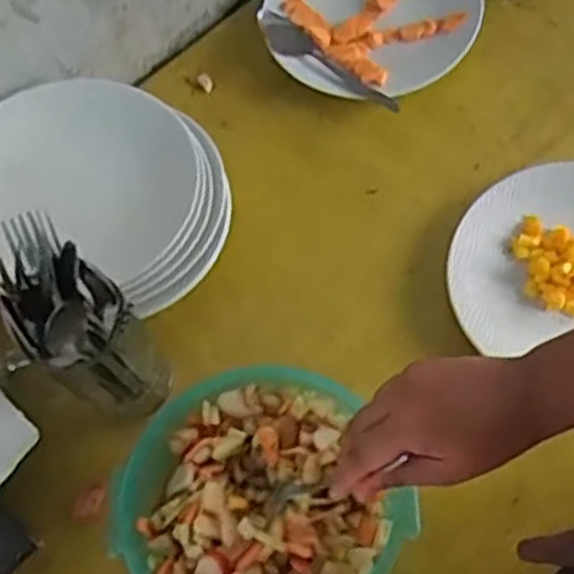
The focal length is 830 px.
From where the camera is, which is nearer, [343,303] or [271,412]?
[271,412]

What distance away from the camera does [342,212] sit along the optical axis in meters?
0.74

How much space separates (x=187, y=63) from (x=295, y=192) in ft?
0.57

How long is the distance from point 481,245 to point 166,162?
270 mm

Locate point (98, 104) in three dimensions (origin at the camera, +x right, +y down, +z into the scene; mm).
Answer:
(-149, -146, 713)

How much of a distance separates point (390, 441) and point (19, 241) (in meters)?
0.28

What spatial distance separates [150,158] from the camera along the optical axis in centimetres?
71.7

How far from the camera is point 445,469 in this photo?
0.47 meters

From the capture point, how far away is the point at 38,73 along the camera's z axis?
0.74 metres

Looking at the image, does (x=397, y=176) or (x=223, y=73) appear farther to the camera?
(x=223, y=73)

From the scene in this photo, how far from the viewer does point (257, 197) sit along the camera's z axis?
2.484ft

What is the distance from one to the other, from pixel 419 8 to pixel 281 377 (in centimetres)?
40.1

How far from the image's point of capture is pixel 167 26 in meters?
0.82

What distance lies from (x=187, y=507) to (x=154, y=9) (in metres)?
0.46

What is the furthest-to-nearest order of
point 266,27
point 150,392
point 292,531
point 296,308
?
point 266,27
point 296,308
point 150,392
point 292,531

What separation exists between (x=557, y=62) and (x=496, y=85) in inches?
2.49

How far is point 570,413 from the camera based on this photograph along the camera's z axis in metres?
0.46

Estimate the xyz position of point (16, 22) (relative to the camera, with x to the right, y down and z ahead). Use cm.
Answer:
(-20.6, -20.4, 70.2)

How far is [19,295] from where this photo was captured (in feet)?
1.87

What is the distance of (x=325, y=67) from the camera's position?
770 mm

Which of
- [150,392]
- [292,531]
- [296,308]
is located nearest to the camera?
[292,531]

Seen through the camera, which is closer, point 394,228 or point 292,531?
point 292,531

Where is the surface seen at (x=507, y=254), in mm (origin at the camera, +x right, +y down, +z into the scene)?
(182, -27, 668)
